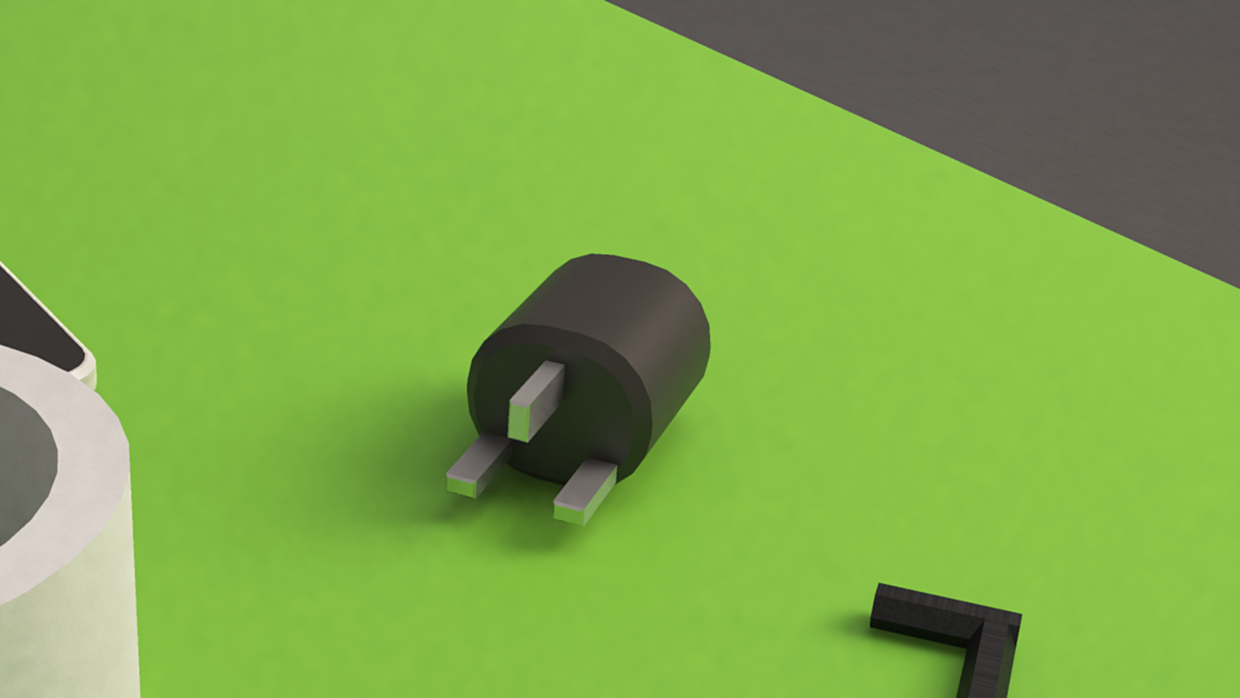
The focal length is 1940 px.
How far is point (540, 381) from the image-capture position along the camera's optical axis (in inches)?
14.36

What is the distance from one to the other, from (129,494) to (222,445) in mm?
102

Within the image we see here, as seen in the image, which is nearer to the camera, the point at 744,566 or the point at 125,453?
the point at 125,453

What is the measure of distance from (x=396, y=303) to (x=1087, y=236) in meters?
0.193

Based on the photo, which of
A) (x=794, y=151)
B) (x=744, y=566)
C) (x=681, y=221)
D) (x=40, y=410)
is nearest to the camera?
(x=40, y=410)

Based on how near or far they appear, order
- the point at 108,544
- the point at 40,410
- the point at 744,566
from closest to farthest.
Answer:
the point at 108,544, the point at 40,410, the point at 744,566

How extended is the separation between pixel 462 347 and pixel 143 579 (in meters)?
0.111

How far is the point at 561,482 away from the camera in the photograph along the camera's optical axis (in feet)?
1.263

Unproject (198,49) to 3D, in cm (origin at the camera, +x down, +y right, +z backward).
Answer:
(-9.4, -13.2, -60.6)

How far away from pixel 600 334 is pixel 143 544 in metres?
0.094

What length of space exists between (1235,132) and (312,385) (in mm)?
2934

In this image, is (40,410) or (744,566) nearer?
(40,410)

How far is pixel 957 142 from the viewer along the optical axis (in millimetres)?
2991

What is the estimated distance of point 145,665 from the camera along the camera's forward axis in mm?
325

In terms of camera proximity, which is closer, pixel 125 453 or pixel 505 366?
pixel 125 453

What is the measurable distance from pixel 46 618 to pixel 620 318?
14.6cm

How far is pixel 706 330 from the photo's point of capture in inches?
15.85

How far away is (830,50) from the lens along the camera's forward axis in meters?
3.352

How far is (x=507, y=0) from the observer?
0.677 meters

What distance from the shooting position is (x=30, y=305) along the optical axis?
16.63 inches

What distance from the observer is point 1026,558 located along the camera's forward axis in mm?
376

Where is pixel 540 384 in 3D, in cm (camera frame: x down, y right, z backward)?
(0.7, -1.5, -36.4)

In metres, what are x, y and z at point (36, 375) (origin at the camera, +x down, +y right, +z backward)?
(0.004, -0.094, -0.313)
